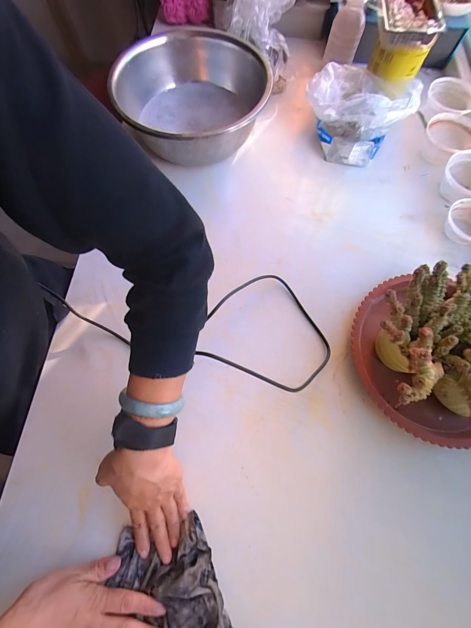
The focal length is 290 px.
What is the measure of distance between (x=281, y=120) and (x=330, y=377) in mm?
539

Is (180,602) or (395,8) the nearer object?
(180,602)

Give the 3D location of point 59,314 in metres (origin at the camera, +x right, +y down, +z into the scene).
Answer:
(-0.270, -0.002, 0.439)

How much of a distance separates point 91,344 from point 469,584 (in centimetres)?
59.1

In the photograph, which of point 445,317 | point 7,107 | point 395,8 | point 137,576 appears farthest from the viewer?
point 395,8

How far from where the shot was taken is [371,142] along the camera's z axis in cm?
52.3

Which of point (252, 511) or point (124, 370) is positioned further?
point (124, 370)

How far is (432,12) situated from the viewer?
1.616 ft

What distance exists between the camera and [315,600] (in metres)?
0.361

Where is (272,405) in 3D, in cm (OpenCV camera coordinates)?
(5.2, 13.0, 42.1)

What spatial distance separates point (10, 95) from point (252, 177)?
0.469 meters

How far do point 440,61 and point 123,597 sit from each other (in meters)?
1.117

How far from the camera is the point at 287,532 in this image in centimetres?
38.2

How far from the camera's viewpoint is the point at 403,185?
0.545 metres

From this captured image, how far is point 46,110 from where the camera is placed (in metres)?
0.145

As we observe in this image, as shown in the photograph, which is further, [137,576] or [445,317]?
[137,576]

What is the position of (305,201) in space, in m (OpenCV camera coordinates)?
(0.130, -0.212, 0.525)

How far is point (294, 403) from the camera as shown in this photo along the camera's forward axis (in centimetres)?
42.3

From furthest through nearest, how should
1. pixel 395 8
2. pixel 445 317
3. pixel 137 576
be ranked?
pixel 395 8
pixel 137 576
pixel 445 317

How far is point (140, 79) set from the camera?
0.557 meters

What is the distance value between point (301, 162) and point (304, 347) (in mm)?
366

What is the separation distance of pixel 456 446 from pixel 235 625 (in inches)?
13.66

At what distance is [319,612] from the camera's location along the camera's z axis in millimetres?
357
